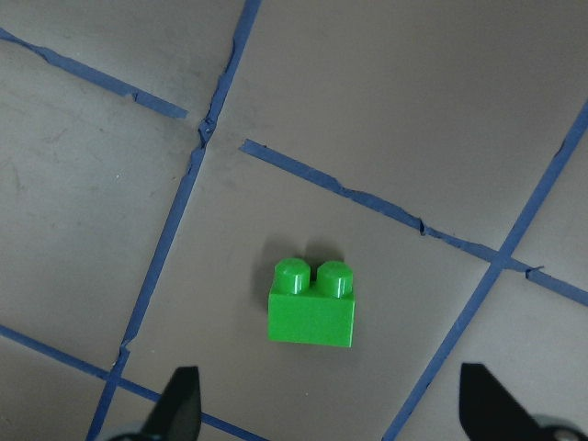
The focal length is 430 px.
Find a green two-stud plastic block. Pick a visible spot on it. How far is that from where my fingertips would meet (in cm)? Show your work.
Where the fingertips would meet: at (327, 375), depth ≈ 16.0 cm
Green two-stud plastic block: at (309, 311), depth ≈ 30.8 cm
Forward = object depth − fingertip depth = 30.8 − 16.0 = 14.8 cm
Right of the fingertips ≈ -0.2 cm
Down from the fingertips ≈ 0.7 cm
Straight-line distance = √(forward² + right² + down²) = √(14.8² + (-0.2)² + 0.7²) = 14.8 cm
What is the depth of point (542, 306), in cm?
32.3
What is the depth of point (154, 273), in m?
0.344
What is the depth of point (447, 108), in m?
0.291
